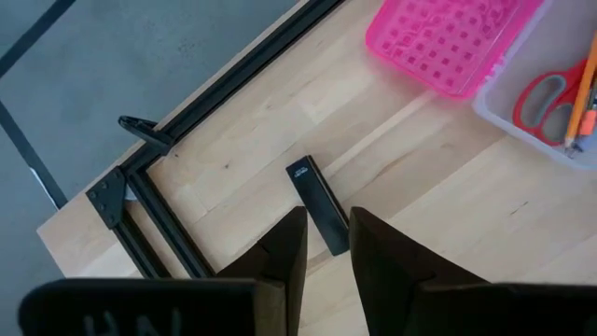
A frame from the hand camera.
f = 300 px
horizontal and vertical end effector correction for the orange pencil at (583,90): Right 286 mm / up 28 mm.
wrist image vertical delta from the gripper's centerline to the red-handled scissors at (558,83): Up 33 mm.
the red-handled scissors at (558,83) left-right relation to gripper: Right.
the orange pencil at (583,90) z-depth: 315 mm.
